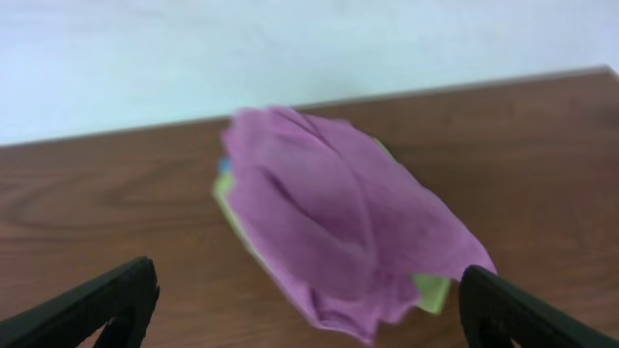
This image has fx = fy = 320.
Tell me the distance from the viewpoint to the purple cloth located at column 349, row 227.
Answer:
246 mm
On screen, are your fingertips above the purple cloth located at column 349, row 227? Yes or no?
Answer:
no
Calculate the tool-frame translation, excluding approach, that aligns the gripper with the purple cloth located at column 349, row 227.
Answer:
33 mm right, 70 mm down
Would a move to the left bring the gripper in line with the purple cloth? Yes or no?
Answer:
no
